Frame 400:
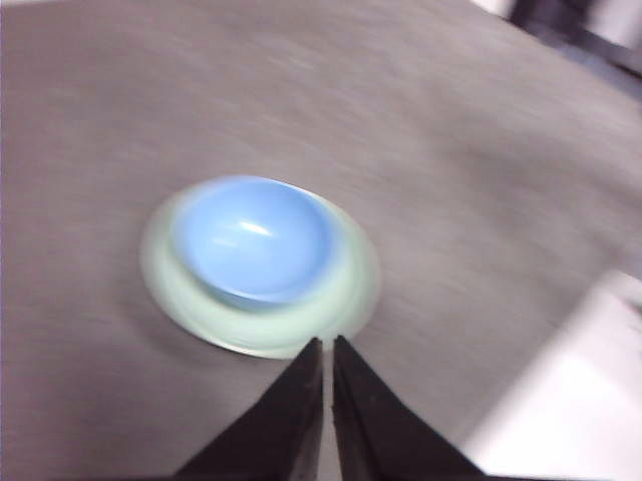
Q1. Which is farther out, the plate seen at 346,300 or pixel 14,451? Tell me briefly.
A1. The plate seen at 346,300.

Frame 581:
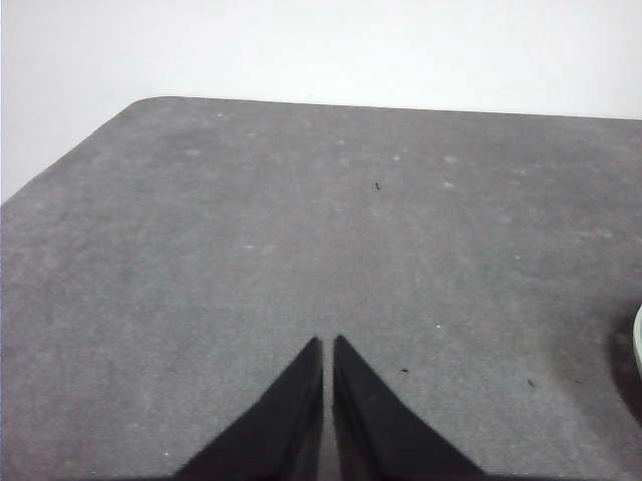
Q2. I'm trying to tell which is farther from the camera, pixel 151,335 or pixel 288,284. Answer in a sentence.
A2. Pixel 288,284 sits farther back.

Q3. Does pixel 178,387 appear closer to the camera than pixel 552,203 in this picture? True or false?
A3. true

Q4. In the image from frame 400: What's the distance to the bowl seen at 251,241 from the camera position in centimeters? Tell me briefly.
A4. Maybe 46.0 centimeters.

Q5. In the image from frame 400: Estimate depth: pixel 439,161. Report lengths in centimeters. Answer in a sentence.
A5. I'd estimate 61.4 centimeters.

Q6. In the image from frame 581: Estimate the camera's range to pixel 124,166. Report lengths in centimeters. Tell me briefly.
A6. Approximately 49.1 centimeters.

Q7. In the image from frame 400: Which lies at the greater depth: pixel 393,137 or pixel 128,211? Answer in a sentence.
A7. My answer is pixel 393,137.

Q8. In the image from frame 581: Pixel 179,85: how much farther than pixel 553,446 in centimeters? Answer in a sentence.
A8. Pixel 179,85 is 46.0 centimeters farther back.

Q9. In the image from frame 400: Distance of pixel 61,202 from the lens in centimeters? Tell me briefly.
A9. Roughly 44.6 centimeters.

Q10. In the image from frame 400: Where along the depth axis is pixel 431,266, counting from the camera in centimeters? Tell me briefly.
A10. Maybe 48.7 centimeters.

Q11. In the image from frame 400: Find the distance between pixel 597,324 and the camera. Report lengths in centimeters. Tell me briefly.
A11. About 48.3 centimeters.

